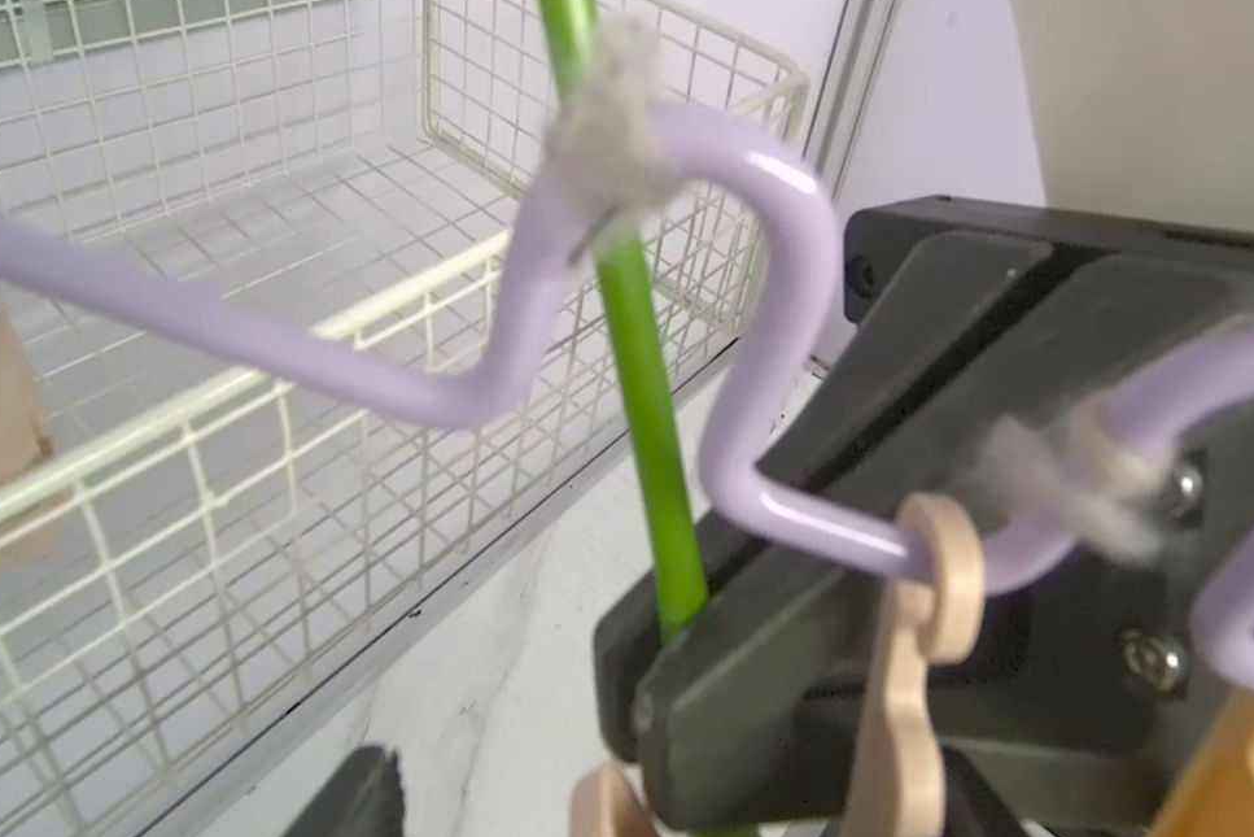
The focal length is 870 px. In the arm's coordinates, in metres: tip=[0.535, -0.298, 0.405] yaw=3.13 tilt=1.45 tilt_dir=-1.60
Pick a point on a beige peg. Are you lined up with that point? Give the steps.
Beige peg: pixel (887, 833)
Going straight down, the gripper lands at: (667, 795)
Offset right in the picture: about 0.017 m
Offset up in the picture: about -0.011 m
Picture right, in the arm's axes = (cos(yaw), sin(yaw)) = (cos(3.13), sin(3.13)) = (-1.000, 0.012)
Picture up, in the arm's axes = (-sin(yaw), cos(yaw)) = (-0.012, -1.000)
Move = offset right * picture right + offset up * picture up = 0.017 * (-1.000, 0.012) + (-0.011) * (-0.012, -1.000) = (-0.017, 0.011) m
Target = tip + move = (0.535, -0.298) + (-0.017, 0.011) = (0.518, -0.287) m
Distance to move = sqrt((-0.017)^2 + 0.011^2) = 0.02025 m
Lined up (within 0.02 m)? 0.02025 >= 0.02, so no
